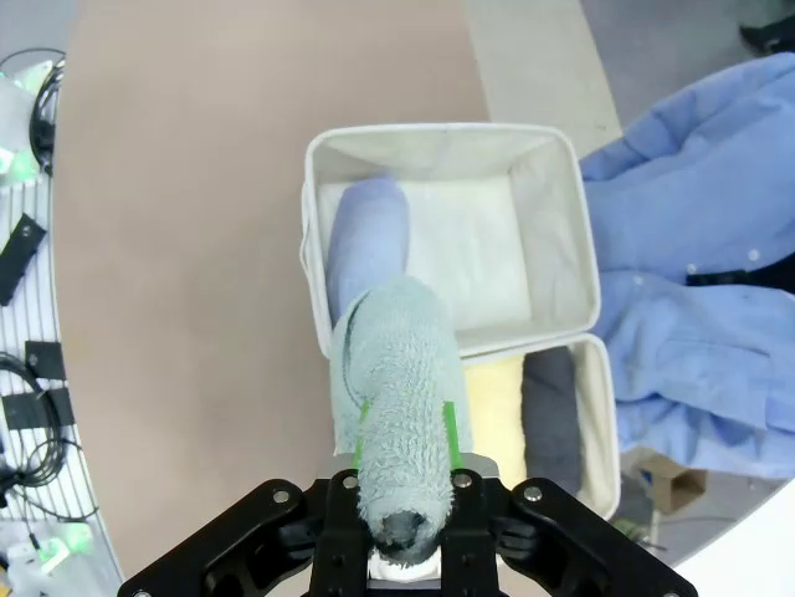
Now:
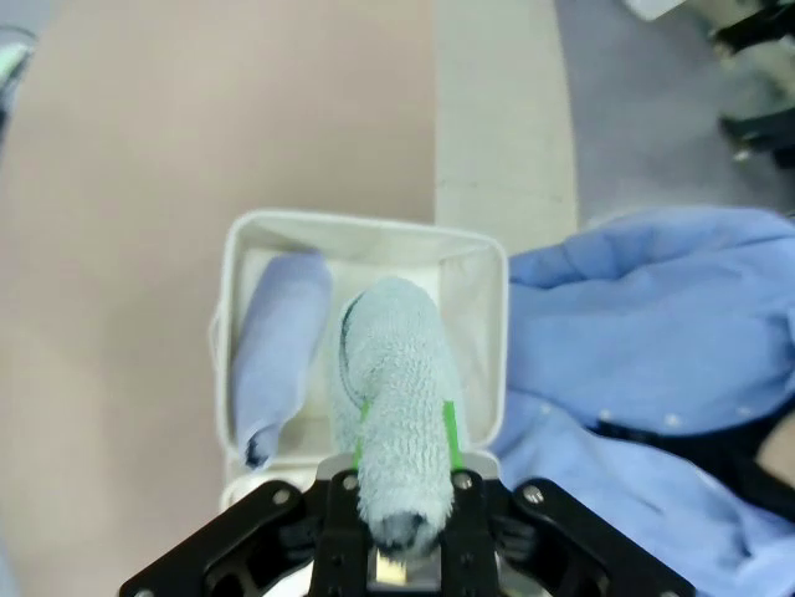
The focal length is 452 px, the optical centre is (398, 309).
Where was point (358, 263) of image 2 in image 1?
[430, 181]
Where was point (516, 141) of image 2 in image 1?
[550, 78]
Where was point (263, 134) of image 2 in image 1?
[316, 80]
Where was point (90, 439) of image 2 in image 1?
[186, 399]
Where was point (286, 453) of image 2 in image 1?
hidden
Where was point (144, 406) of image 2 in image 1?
[240, 353]
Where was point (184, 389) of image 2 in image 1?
[279, 330]
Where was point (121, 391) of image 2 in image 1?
[214, 343]
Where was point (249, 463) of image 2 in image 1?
hidden
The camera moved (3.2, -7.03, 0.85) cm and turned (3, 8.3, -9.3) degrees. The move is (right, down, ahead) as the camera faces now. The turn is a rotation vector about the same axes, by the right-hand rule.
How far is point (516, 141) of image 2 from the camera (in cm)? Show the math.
In image 1: (550, 78)
Lens distortion: too large to triangulate
Depth by eye ≈ 168.8 cm
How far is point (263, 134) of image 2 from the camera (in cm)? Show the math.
In image 1: (316, 80)
Lens distortion: too large to triangulate
Depth by eye ≈ 50.8 cm
